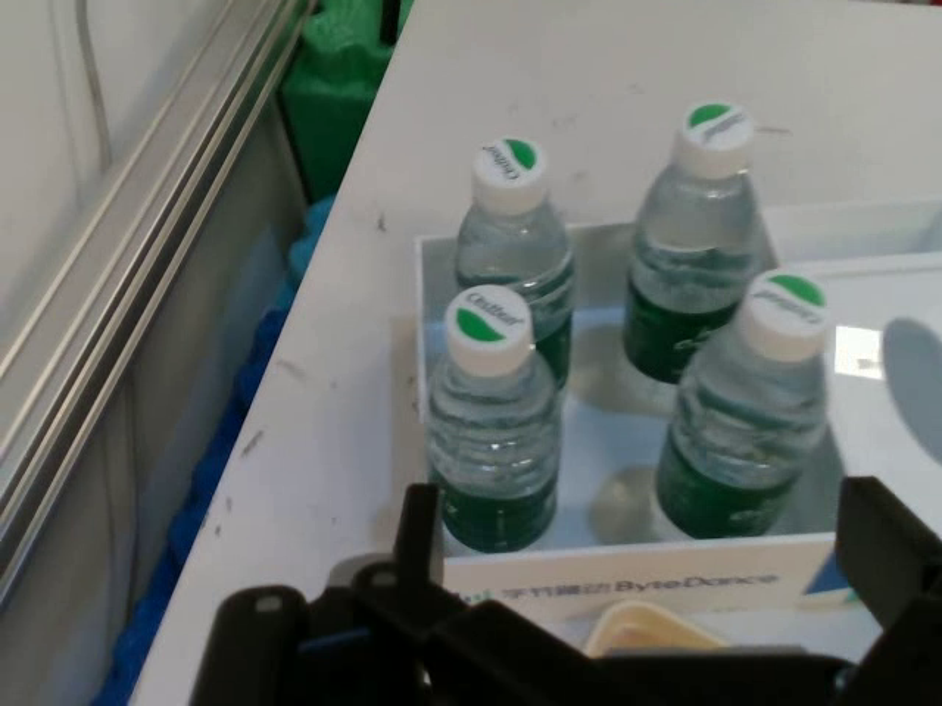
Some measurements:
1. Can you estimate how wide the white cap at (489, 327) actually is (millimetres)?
Roughly 31 mm
